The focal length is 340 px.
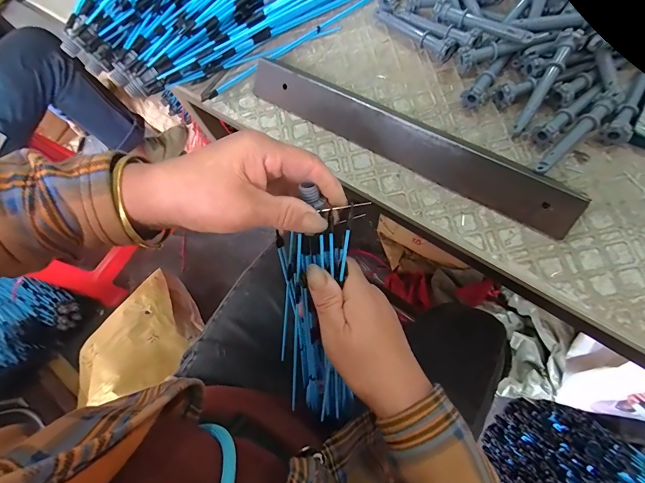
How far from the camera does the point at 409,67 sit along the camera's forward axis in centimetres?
34.2

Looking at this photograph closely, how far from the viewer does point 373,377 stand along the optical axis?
0.758 feet

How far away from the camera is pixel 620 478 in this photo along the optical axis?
50.1 centimetres

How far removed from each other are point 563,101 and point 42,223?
1.322ft

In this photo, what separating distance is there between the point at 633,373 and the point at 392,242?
620mm

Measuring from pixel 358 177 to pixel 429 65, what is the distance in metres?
0.14

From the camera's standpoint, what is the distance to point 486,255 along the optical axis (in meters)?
0.27

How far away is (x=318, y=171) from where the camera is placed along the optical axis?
231mm

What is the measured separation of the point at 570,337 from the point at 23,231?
0.91 meters

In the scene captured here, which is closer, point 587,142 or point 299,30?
point 587,142

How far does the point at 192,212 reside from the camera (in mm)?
210

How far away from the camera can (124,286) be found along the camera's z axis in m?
1.12

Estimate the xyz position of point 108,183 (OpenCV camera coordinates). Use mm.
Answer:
(-129, -35, 204)

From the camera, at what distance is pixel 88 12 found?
33.1cm

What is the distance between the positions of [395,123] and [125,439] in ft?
0.96

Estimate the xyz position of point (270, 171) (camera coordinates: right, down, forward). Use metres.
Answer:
(-0.034, -0.046, 0.220)

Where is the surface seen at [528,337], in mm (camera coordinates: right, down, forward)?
(478, 222, 781)

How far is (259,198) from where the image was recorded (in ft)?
0.70

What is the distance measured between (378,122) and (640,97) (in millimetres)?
216

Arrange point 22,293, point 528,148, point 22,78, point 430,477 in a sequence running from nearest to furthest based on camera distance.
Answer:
point 430,477 → point 528,148 → point 22,78 → point 22,293

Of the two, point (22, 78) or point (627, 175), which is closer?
point (627, 175)

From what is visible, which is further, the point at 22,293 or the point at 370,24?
the point at 22,293

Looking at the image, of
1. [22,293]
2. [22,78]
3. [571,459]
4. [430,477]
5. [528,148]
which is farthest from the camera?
[22,293]
